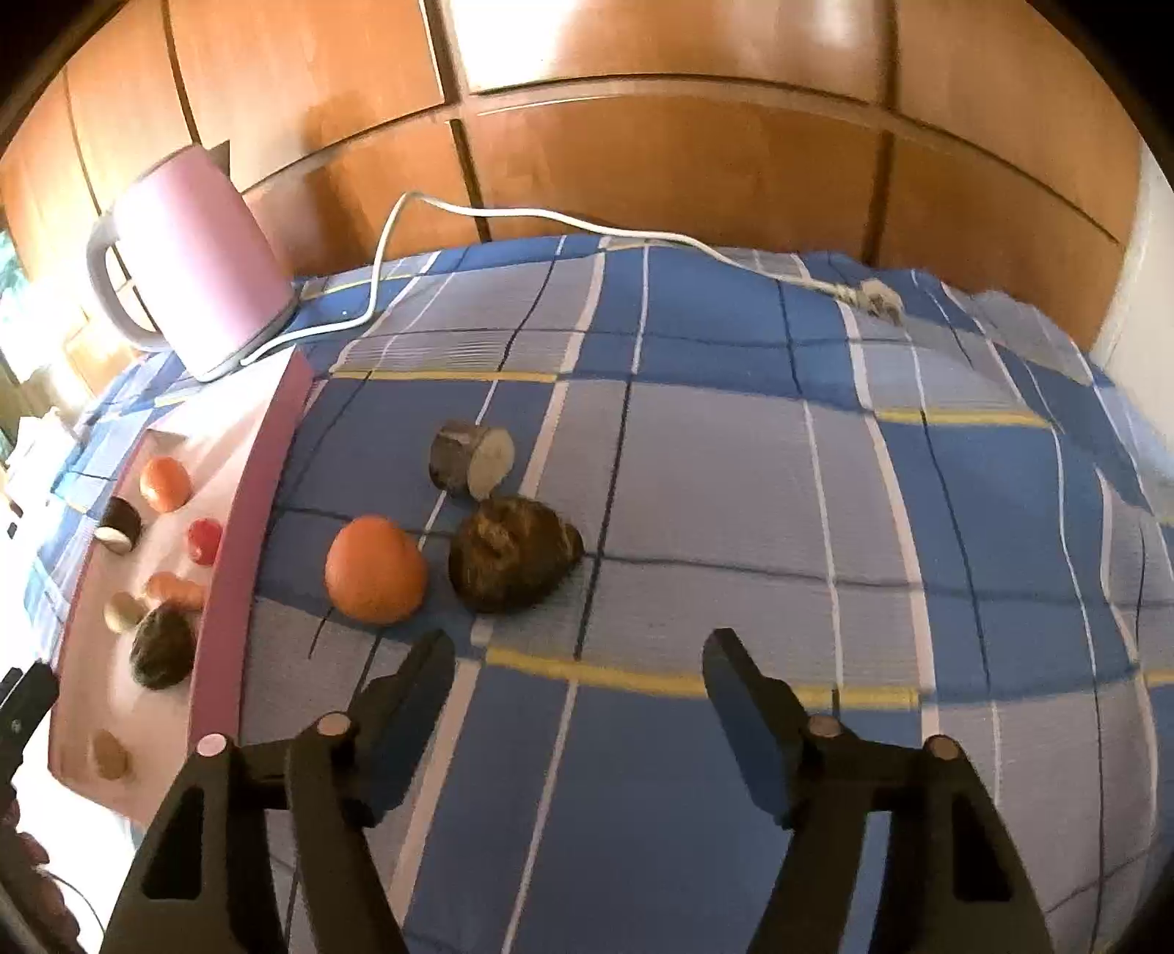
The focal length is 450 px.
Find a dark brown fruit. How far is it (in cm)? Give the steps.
Position in the image: (515, 548)
Opposite edges: (467, 605), (549, 508)
Apparent size = √((549 - 467)² + (605 - 508)²) = 127 px
Real size ≈ 4.5 cm
Distance from the camera = focal length × real size / apparent size = 450 × 4.5 / 127 = 15.9 cm
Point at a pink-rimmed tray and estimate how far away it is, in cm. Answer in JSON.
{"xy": [230, 432], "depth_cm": 25.2}
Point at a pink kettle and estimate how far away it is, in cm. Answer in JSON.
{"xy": [230, 296], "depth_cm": 28.5}
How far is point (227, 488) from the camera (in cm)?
21.5
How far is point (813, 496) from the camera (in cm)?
17.6
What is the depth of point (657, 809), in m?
0.11
